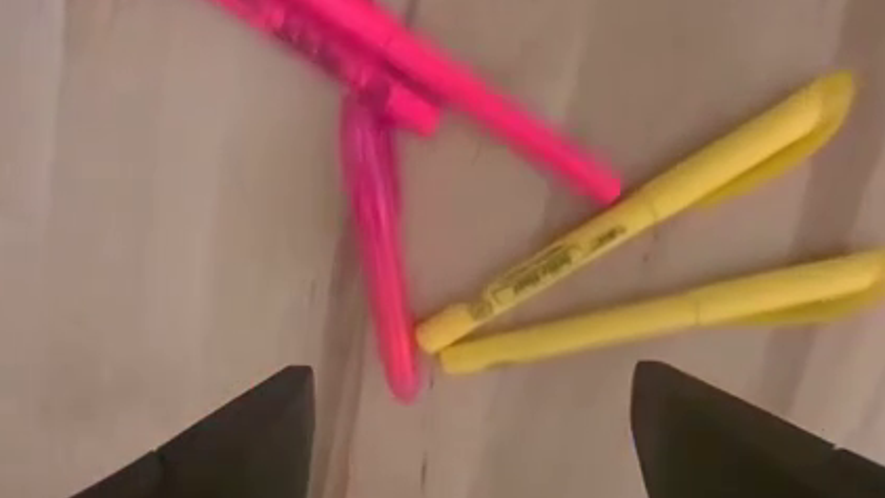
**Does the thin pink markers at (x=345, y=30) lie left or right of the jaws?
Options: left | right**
left

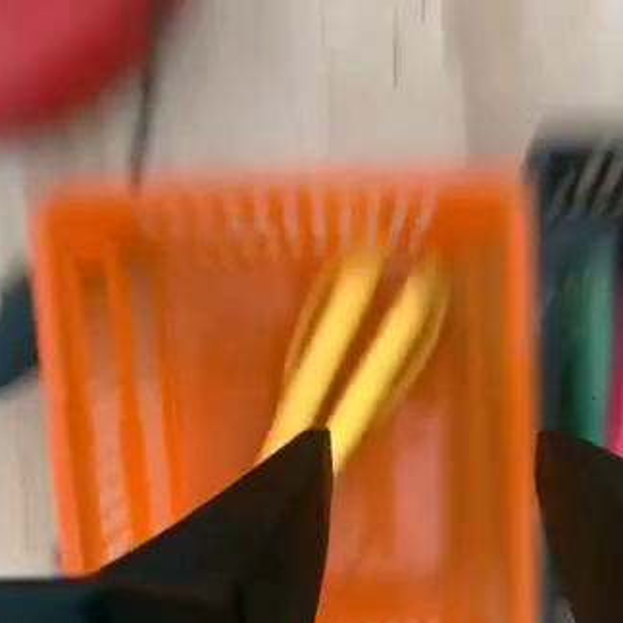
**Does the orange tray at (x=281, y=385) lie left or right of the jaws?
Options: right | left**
left

